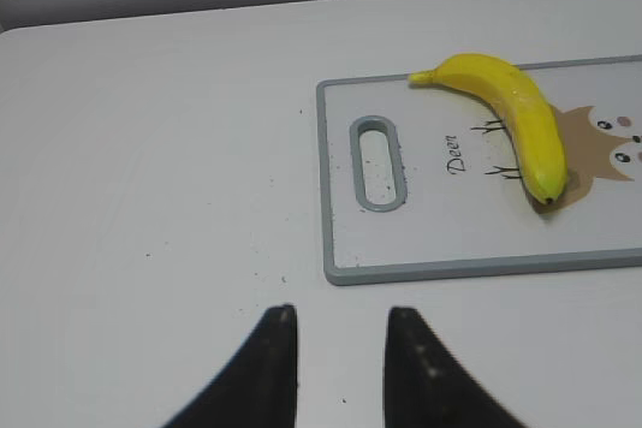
How much do the fingers need to go left or right to get in line with the banana located at 486,77? -> 12.7 cm right
how far forward must the claw go to be level with the board located at 456,215 -> approximately 30.6 cm
Which way is the board located at 456,215 from the fingertips, left or right, and how far? -> 8.9 cm right
